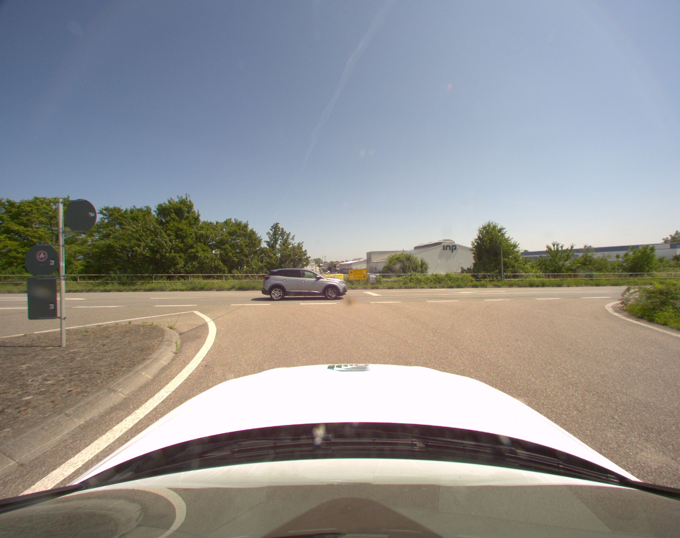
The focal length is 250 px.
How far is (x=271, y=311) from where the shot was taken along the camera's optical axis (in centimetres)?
918

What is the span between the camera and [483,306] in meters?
10.1

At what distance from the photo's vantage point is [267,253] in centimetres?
2649

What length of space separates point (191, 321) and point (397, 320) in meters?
5.94

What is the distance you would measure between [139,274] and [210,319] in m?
22.1

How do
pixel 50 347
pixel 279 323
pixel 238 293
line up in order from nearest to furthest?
pixel 50 347 < pixel 279 323 < pixel 238 293

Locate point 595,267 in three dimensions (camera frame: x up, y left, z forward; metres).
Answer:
(-0.03, -30.70, 31.14)

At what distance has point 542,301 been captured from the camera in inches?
465

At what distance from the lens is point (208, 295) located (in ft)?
51.7

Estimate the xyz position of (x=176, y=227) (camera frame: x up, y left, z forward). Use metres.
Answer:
(3.86, 16.29, 24.68)

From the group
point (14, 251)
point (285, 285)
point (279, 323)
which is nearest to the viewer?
point (279, 323)

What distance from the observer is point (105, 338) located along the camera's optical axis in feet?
16.5

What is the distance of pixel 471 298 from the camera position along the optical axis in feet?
43.8

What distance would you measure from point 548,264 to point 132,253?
45407 mm

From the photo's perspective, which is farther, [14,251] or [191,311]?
[14,251]

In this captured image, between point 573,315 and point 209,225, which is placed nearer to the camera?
point 573,315

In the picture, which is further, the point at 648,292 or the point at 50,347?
the point at 648,292

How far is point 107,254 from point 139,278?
392 centimetres

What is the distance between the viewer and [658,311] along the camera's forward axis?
293 inches

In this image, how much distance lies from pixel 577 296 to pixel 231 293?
2081 cm

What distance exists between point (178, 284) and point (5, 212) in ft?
66.7

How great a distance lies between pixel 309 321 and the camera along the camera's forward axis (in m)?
7.36

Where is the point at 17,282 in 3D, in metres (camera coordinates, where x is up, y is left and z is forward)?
(-1.28, 27.84, 21.62)
